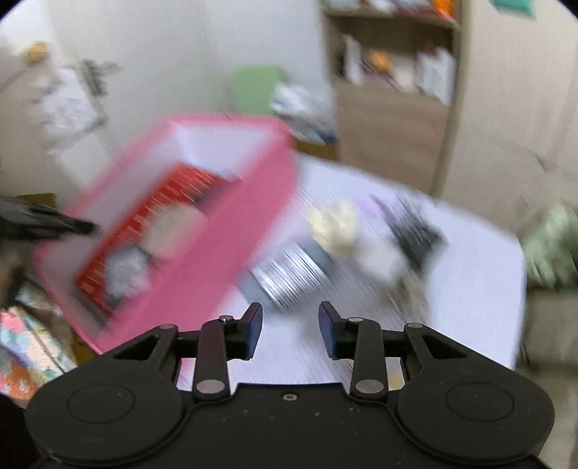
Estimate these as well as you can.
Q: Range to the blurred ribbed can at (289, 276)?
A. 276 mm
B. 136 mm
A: A
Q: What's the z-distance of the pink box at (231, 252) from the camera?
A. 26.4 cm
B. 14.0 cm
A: A
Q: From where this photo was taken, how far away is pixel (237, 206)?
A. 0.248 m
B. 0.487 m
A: A
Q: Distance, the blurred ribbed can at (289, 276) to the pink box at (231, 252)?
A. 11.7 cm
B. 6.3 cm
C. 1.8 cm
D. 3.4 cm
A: B
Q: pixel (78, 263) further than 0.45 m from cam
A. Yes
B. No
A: B
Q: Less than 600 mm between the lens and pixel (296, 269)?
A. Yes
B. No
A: A
